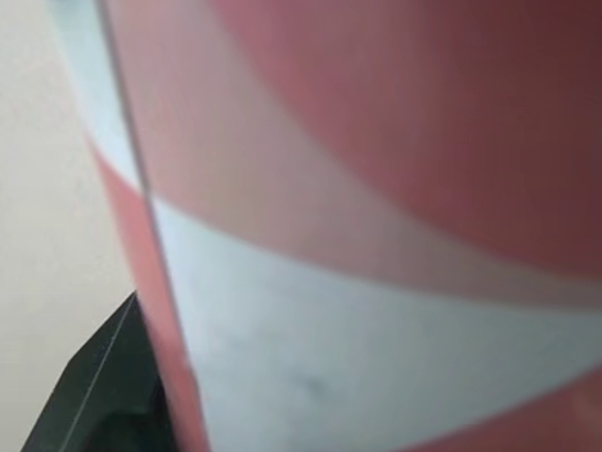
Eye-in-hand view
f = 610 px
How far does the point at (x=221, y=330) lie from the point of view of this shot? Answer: 60 millimeters or so.
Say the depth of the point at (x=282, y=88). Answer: Depth: 48 millimeters.
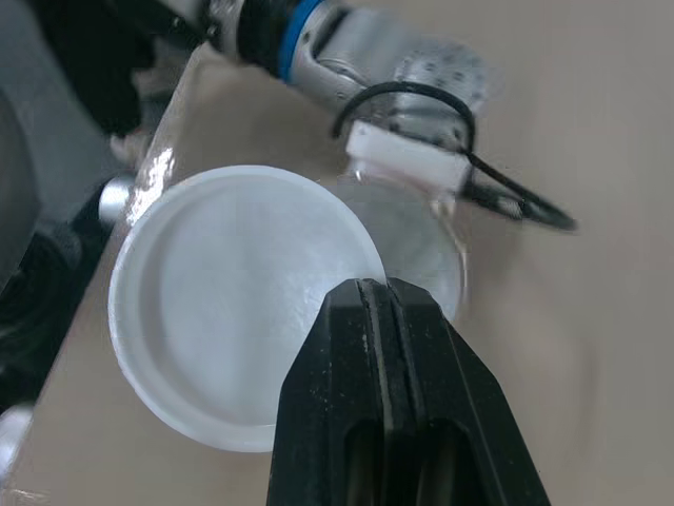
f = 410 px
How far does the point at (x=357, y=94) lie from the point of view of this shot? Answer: 245 millimeters or so.
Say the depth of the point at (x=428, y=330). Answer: Depth: 69 millimeters.
